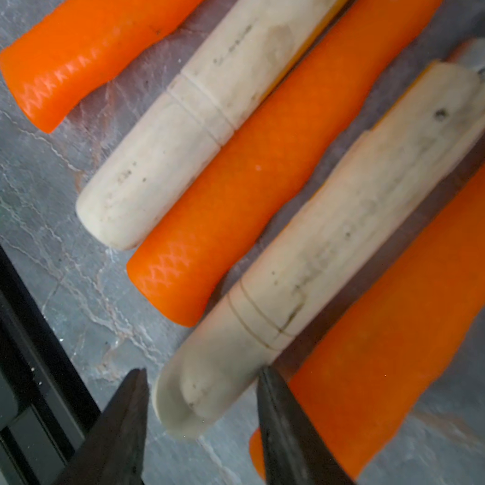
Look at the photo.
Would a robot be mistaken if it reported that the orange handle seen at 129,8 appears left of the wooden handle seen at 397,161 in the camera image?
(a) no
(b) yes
a
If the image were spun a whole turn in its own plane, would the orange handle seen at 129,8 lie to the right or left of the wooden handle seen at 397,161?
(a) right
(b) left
b
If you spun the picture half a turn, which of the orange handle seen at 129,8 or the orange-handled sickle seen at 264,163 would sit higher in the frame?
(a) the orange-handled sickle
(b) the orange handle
a
